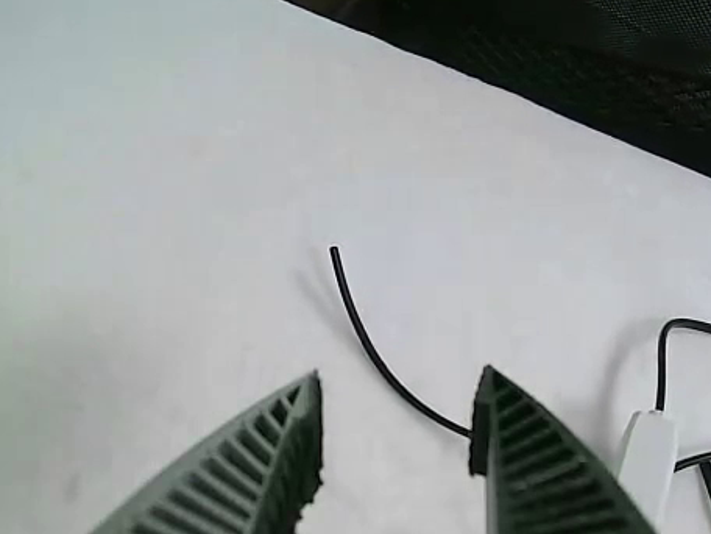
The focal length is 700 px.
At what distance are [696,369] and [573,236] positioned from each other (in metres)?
0.093

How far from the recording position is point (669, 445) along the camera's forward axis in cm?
27.8

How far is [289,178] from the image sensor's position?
0.387 m

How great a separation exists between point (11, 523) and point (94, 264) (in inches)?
4.72

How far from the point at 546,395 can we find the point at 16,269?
0.818ft

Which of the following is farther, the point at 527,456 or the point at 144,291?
the point at 144,291

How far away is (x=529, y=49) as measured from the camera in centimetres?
72.7

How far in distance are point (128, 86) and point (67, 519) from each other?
0.825 ft

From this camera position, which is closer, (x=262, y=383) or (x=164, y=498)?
(x=164, y=498)

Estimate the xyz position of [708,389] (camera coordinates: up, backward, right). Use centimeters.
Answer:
(-5.9, -34.2, 17.1)

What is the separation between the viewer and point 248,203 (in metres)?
0.370

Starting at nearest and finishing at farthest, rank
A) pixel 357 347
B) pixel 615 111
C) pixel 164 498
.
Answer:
pixel 164 498 < pixel 357 347 < pixel 615 111

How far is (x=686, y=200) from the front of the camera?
1.402 feet

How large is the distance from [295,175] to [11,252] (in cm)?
14.6

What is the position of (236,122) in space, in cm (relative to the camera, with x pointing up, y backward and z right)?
(8.4, -40.9, -6.9)

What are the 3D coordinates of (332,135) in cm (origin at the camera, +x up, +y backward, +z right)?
(7.8, -41.5, -1.3)

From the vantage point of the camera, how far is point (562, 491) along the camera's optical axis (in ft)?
0.318

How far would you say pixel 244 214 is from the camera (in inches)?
14.38

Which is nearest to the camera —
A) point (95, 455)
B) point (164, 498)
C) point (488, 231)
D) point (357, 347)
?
point (164, 498)

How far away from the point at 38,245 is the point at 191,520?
276 millimetres

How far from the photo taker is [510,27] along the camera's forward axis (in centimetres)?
72.5

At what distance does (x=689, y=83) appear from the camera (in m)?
0.678
